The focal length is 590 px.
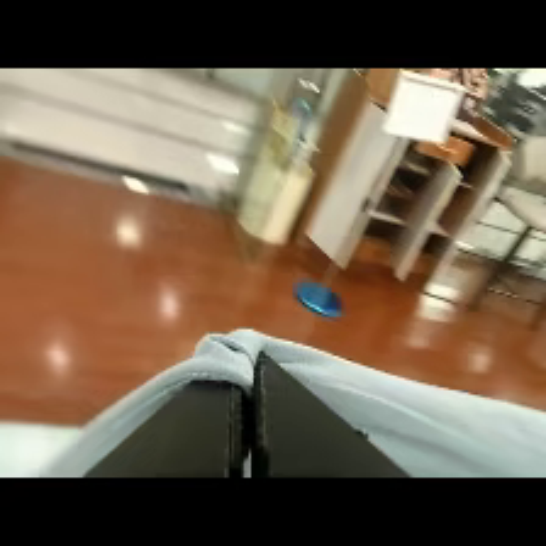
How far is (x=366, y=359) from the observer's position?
244.1 cm
